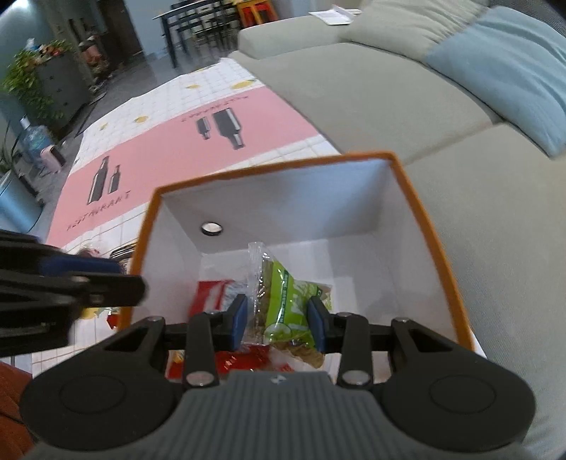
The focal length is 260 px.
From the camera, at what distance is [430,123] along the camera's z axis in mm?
399

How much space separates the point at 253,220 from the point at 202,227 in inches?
2.10

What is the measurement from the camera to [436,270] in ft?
0.49

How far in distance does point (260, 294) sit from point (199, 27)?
476.3 centimetres

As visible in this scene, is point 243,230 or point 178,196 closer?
point 178,196

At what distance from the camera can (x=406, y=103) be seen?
0.44 meters

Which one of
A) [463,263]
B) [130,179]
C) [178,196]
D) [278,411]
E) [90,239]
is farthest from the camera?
[130,179]

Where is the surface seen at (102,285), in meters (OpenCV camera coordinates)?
(-0.083, 0.022, 0.102)

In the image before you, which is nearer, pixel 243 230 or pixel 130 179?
pixel 243 230

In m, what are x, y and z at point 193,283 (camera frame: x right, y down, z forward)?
(-0.091, 0.048, 0.268)

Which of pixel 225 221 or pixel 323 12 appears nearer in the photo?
pixel 225 221

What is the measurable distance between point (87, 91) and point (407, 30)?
13.126ft

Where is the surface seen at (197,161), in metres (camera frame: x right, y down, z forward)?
(-0.142, -0.132, 0.428)

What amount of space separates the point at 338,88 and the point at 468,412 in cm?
61.0

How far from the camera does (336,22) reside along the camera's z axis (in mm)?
811

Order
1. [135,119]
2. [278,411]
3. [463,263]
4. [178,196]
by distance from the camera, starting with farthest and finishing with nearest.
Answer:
[135,119] > [463,263] > [178,196] > [278,411]

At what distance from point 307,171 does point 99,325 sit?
31.3 cm

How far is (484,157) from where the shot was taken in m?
0.33

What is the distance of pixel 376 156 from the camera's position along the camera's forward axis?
202 millimetres

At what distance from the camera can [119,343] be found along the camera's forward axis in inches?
2.67

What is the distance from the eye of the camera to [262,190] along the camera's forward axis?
0.740ft

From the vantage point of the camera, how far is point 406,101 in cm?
44.7

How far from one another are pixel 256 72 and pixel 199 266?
643 millimetres
